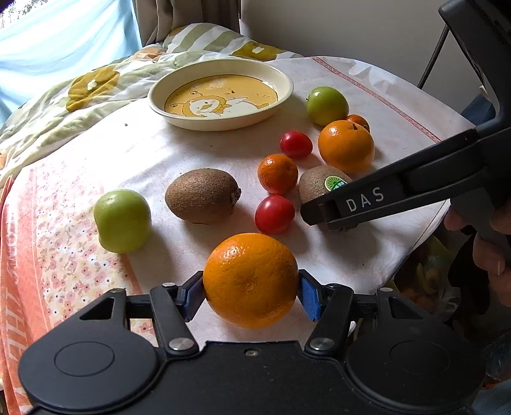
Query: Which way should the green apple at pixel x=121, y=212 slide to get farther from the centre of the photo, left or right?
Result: Left.
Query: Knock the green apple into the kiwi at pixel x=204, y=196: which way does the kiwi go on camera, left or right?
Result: Right.
